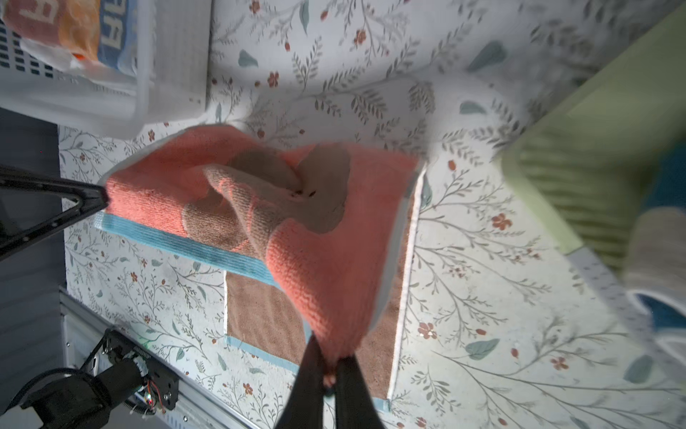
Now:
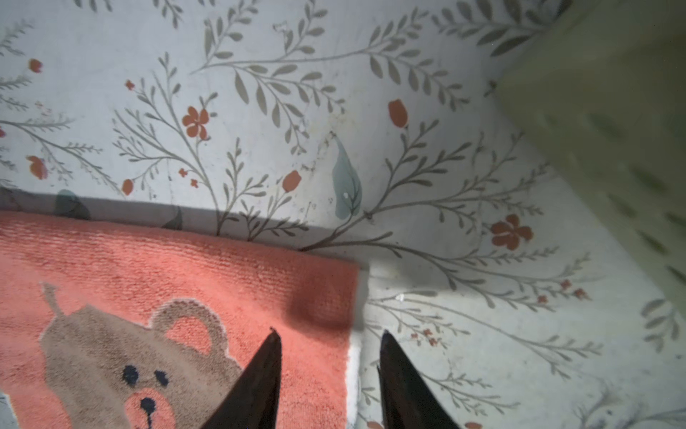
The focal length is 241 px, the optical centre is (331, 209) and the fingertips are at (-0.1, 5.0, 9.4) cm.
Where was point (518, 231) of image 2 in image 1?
[505, 221]
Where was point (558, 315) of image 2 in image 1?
[526, 267]
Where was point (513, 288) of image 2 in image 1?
[503, 250]
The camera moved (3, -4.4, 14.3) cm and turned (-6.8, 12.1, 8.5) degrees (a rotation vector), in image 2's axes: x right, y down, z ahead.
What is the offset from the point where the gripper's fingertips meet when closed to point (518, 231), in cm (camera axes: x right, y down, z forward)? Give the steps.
Match in image 1: (505, 221)
Lens distortion: small
With the camera's turn undone = (505, 221) rotated by (6.8, -12.1, -8.5) degrees = (436, 173)
Shift in x = 436 - 518 = -82 px
Pixels from centre = 436 - 331 = 105 px
Depth = (focal length * move right - pixels from centre * move ahead) / shift = (241 * 3 - 105 * 14.3) / (-82) = (723 - 1501.5) / (-82) = -778.5 / (-82) = 9.5 cm
Right of the camera = (x - centre x) * depth / focal length = (518 - 331) * 9.5 / 241 = 7.4 cm
Down from the camera = (y - centre y) * depth / focal length = (231 - 209) * 9.5 / 241 = 0.9 cm
From the fingertips = (right, down, depth) - fingertips = (7.4, 0.9, 9.5) - (-0.1, 5.0, 9.4) = (7.5, -4.1, 0.1) cm
Is that point where the fingertips would close? no
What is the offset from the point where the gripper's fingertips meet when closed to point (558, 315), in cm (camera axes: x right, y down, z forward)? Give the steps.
Match in image 1: (526, 267)
Lens distortion: small
With the camera's turn undone = (526, 267) rotated by (6.8, -12.1, -8.5) degrees = (455, 210)
Shift in y = 210 - 315 = -105 px
Pixels from centre = 210 - 209 = 1 px
Depth = (focal length * move down - pixels from centre * move ahead) / shift = (241 * (-4.4) - 1 * 14.3) / (-105) = (-1060.4 - 14.3) / (-105) = -1074.7 / (-105) = 10.2 cm
Right of the camera: about 9.7 cm
Down from the camera: about 4.2 cm
From the fingertips = (right, down, depth) - fingertips = (9.7, 4.2, 10.2) - (-0.1, 5.0, 9.4) = (9.8, -0.8, 0.8) cm
Is that point where the fingertips would close? no
